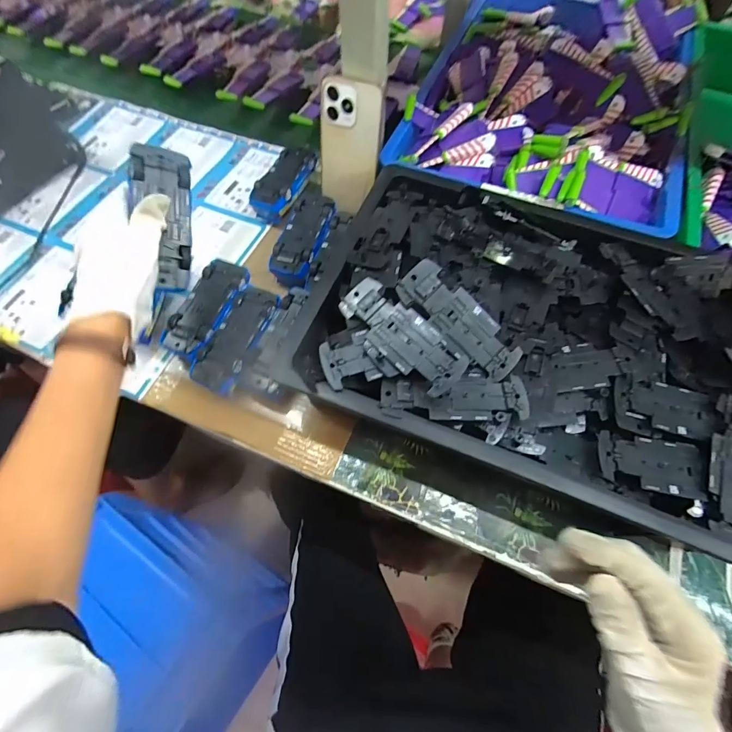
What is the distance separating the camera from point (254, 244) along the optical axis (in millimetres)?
545

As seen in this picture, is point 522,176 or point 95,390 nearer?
point 95,390

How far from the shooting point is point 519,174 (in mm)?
496

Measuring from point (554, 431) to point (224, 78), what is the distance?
32.67 inches

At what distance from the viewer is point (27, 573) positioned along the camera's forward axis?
25.6 cm

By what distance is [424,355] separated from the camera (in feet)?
1.11

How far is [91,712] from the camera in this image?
243 mm

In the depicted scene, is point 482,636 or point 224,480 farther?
point 224,480

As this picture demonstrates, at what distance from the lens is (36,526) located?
10.37 inches

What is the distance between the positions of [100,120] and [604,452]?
2.978 feet

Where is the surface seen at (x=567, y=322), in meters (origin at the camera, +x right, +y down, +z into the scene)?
(0.208, -0.045, 0.401)

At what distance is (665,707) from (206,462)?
3.266ft

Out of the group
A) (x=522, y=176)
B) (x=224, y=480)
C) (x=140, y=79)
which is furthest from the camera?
(x=224, y=480)

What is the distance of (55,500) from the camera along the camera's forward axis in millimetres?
274

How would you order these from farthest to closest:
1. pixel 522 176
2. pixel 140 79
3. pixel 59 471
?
pixel 140 79 > pixel 522 176 > pixel 59 471

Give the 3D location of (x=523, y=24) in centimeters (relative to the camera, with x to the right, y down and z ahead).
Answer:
(27.0, -58.8, 66.7)

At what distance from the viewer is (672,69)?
1.937ft

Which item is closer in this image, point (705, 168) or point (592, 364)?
point (592, 364)

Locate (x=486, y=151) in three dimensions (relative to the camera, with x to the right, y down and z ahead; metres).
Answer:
(0.156, -0.277, 0.501)

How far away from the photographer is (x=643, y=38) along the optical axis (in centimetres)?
66.5

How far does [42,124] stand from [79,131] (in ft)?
0.38

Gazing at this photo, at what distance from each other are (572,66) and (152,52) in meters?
0.75

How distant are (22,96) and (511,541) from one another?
82.7 cm
